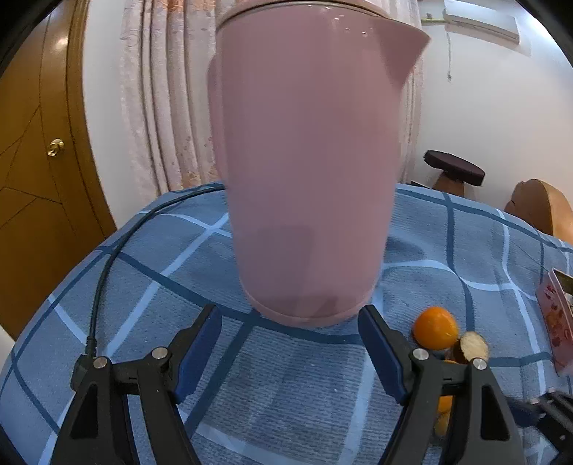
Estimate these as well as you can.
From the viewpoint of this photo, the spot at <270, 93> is 3.6 inches away.
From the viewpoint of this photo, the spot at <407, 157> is 79.4 inches away.
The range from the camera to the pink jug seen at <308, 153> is 4.1 inches.
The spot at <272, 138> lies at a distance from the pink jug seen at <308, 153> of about 0.8 inches.
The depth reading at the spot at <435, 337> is 5.1 inches.
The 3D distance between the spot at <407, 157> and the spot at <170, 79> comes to 87.6 inches.
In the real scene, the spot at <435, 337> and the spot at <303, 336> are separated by 4.2 inches, point to point.
